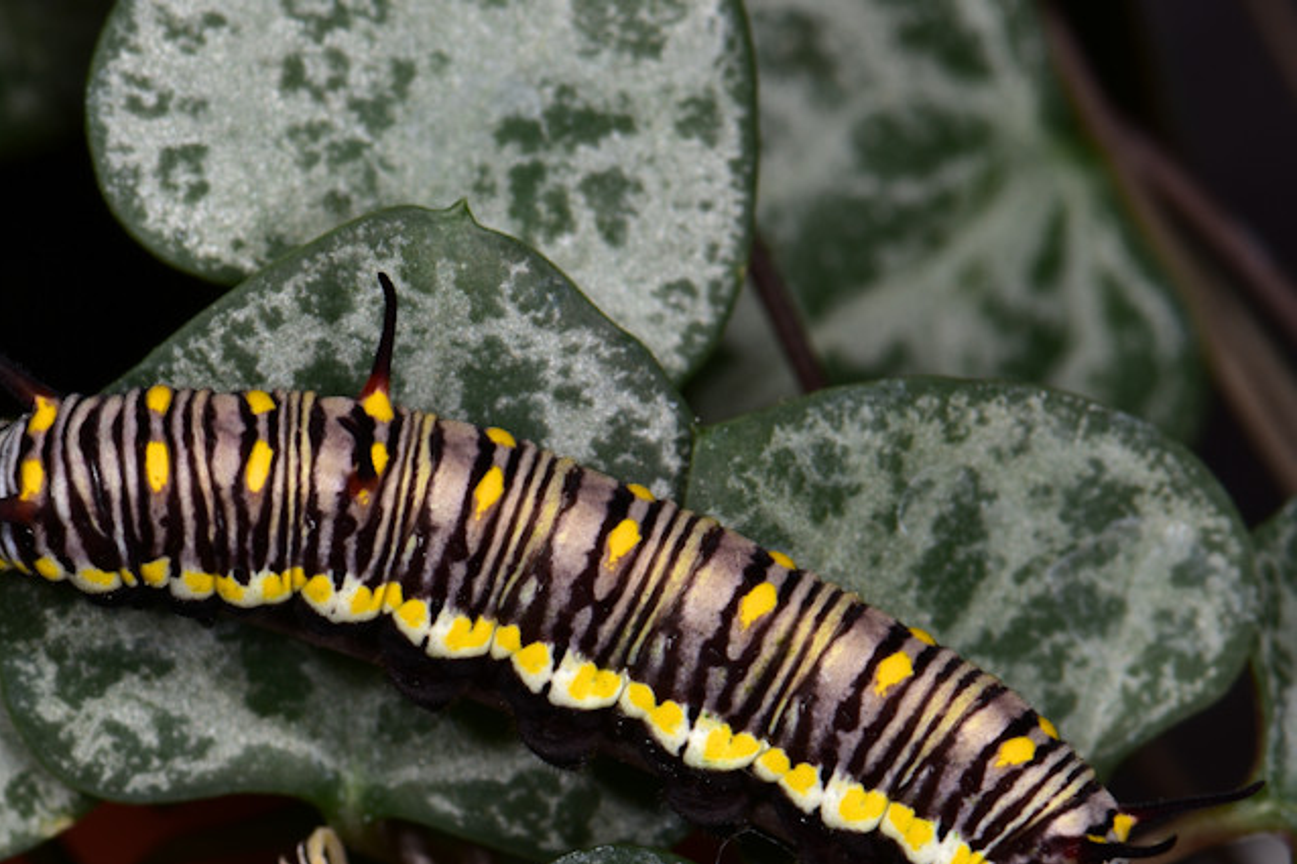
The spot at (452, 633) lies at a distance from the green leaf at (318, 696) of about 0.5 cm.
In camera coordinates, the green leaf at (318, 696) has a depth of 7.4 cm.
The spot at (488, 629) is at a depth of 7.3 cm.
Relative to the camera, the spot at (452, 633) sits at a depth of 7.2 cm.
